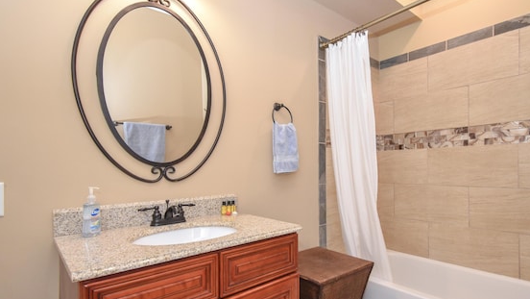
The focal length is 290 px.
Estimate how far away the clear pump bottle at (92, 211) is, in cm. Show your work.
Edges: (90, 186), (90, 236)
Physical size ≈ 20.1 cm
Apparent size = 236 - 186 = 50 px
Distance from the camera = focal length · physical size / apparent size = 290 · 20.1 / 50 = 116.6 cm
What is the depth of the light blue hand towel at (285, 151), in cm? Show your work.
Edges: (285, 123), (285, 173)
Physical size ≈ 33.6 cm
Apparent size = 173 - 123 = 50 px
Distance from the camera = focal length · physical size / apparent size = 290 · 33.6 / 50 = 194.9 cm
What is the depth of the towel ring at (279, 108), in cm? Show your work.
Edges: (271, 114), (292, 114)
Physical size ≈ 14.5 cm
Apparent size = 292 - 271 = 21 px
Distance from the camera = focal length · physical size / apparent size = 290 · 14.5 / 21 = 200.2 cm
